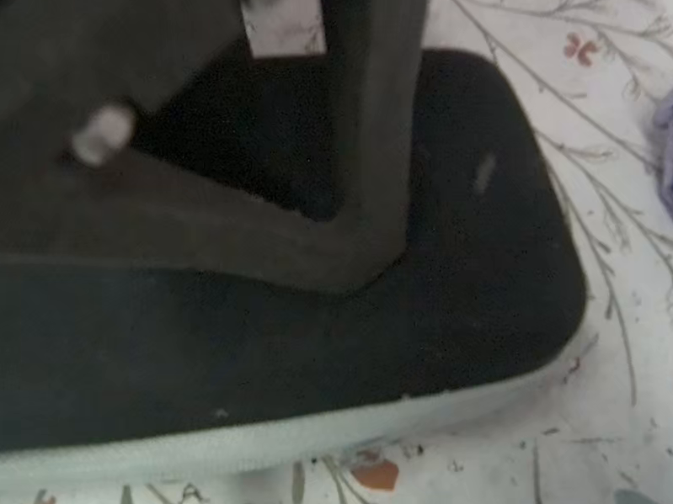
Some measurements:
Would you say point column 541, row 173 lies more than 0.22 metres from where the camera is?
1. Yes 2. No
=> 2. No
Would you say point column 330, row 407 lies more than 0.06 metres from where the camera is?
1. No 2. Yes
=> 2. Yes
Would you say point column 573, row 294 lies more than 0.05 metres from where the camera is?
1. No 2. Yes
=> 2. Yes
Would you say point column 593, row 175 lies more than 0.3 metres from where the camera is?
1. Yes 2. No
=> 2. No
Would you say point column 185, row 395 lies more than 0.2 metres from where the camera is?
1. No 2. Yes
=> 1. No
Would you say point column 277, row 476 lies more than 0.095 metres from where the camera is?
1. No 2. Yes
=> 2. Yes
